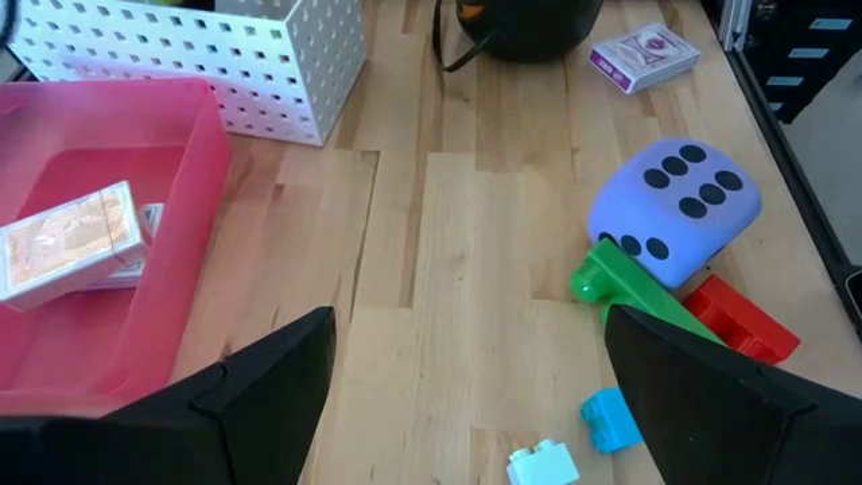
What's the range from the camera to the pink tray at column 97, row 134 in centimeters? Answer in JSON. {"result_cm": 39.4}
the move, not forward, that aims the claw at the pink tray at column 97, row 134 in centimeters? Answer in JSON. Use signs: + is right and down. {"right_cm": -32.0, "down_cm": -1.7}
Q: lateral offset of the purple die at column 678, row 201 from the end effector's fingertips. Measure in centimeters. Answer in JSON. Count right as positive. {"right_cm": 14.1}
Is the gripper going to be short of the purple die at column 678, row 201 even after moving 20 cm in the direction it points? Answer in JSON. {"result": false}
